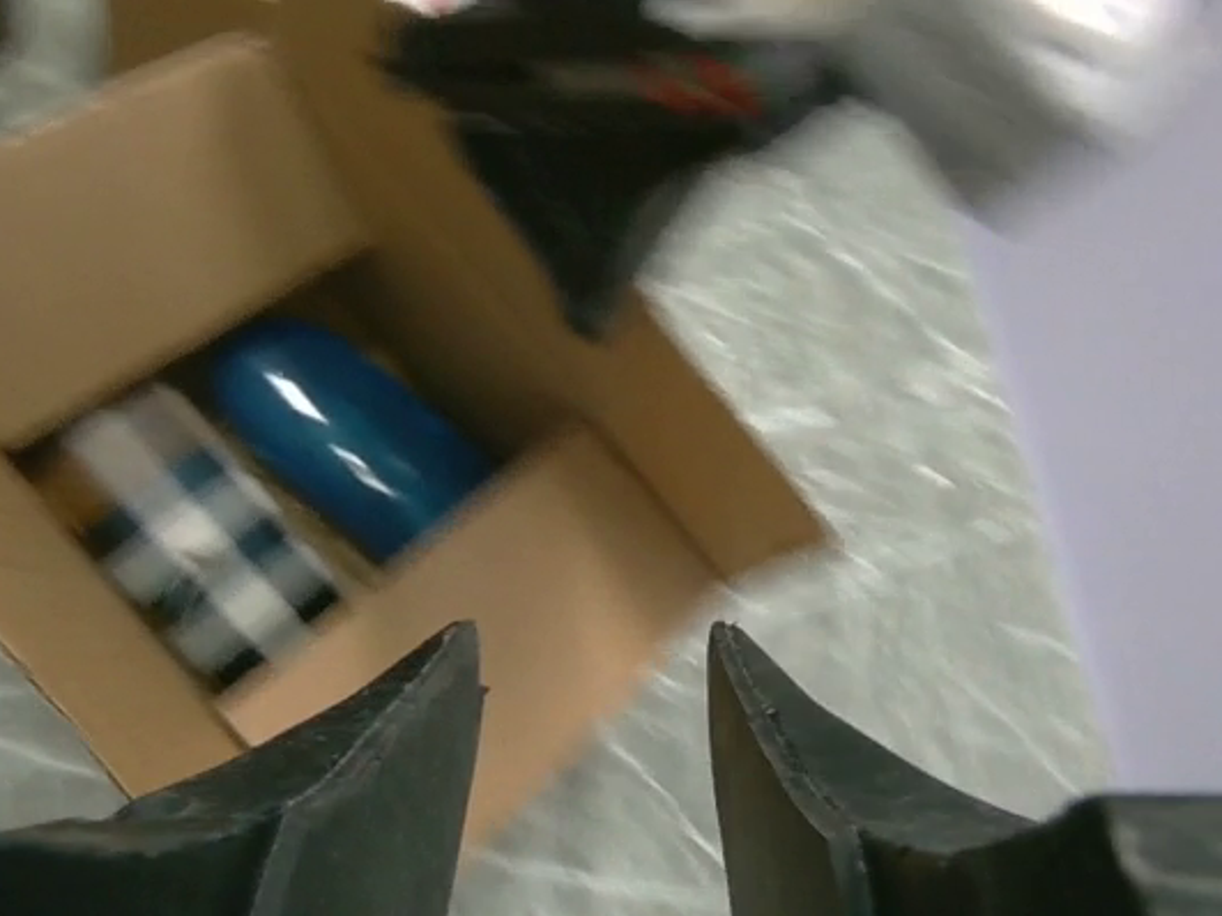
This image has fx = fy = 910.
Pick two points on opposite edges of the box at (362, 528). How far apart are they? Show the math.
True size ≈ 26.7 cm
Edge pixels: (23, 136), (567, 765)
Apparent size = √((567 - 23)² + (765 - 136)²) = 832 px
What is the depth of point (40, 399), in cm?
29.3
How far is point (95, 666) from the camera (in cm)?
21.7
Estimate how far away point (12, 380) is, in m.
0.287
